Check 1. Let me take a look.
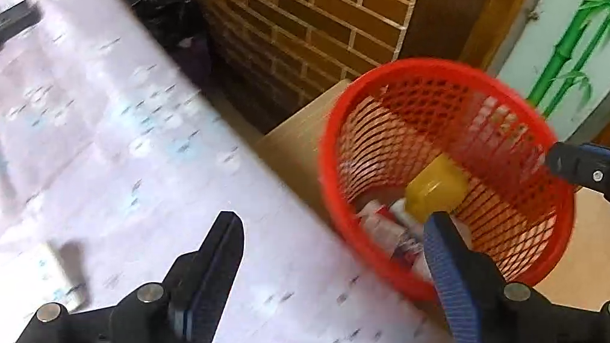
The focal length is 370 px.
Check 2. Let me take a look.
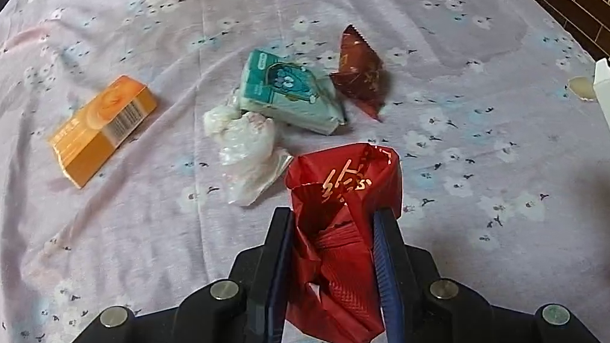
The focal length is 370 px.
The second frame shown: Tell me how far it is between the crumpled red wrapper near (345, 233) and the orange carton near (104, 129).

24.6 centimeters

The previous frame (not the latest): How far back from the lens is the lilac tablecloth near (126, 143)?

27.0 centimeters

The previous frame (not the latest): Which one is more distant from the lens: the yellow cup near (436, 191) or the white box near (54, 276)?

the yellow cup

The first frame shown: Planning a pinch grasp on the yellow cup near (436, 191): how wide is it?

7.0 centimeters

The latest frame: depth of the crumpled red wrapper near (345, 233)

10.9 centimeters

